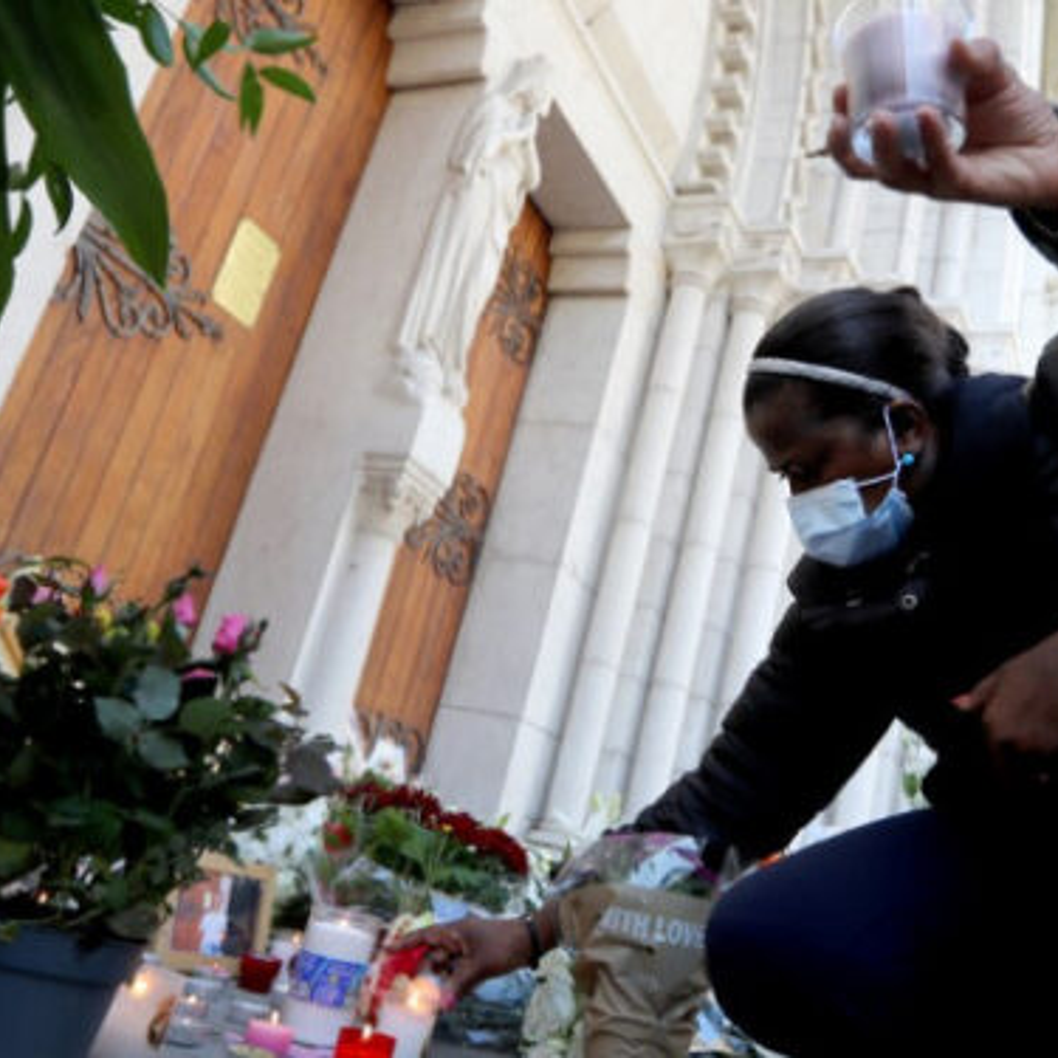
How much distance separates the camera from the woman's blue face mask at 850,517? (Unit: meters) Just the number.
1.38
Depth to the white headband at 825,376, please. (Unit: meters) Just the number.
1.38
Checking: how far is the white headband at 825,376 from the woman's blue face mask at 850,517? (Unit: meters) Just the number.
0.14
